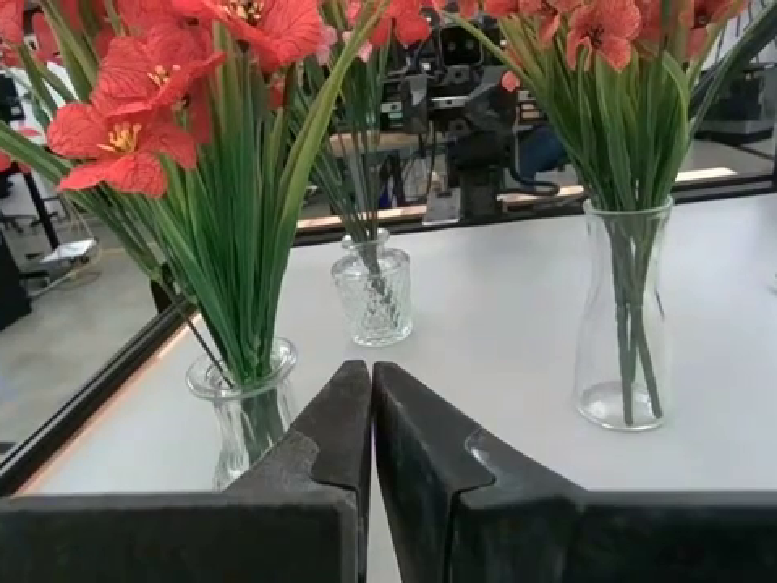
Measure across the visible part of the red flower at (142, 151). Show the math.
Physical size ~ 3.7 cm
Edge pixels: (49, 144), (196, 156)
Apparent size = sqrt((196 - 49)**2 + (156 - 144)**2) = 147 px
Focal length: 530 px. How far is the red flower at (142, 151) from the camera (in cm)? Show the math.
Depth = focal length * physical size / apparent size = 530 * 3.7 / 147 = 13.3 cm
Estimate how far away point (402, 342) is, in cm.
49.8
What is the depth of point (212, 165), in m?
0.167
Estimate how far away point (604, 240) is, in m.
0.307
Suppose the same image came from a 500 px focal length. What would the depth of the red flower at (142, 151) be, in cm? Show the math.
Depth = focal length * physical size / apparent size = 500 * 3.7 / 147 = 12.6 cm
